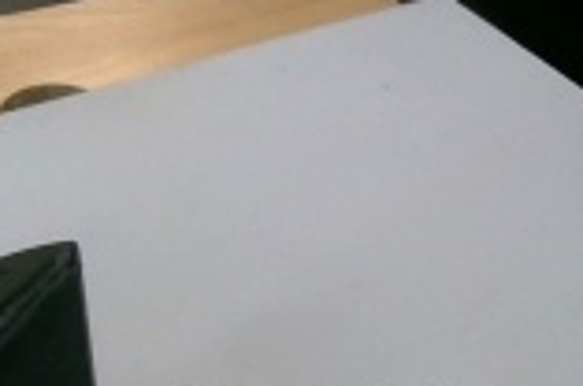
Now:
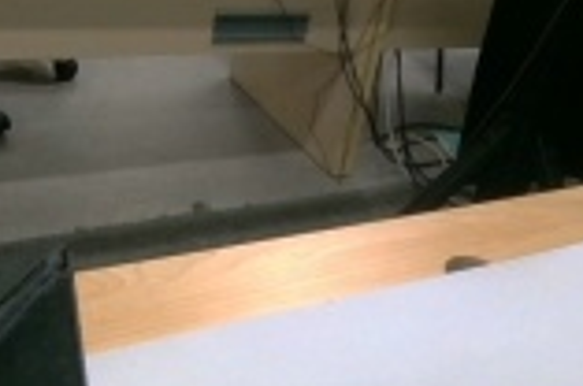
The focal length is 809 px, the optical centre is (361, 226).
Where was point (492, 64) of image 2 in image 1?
out of view
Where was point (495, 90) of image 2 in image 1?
out of view
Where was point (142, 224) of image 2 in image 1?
out of view
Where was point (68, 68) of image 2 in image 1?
out of view
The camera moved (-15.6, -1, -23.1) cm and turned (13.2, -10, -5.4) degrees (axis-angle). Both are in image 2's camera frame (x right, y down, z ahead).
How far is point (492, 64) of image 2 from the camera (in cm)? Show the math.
Match in image 1: out of view, so can't triangulate
Depth ≈ 163.7 cm
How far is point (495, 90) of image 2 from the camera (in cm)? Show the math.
Match in image 1: out of view, so can't triangulate
Depth ≈ 165.5 cm
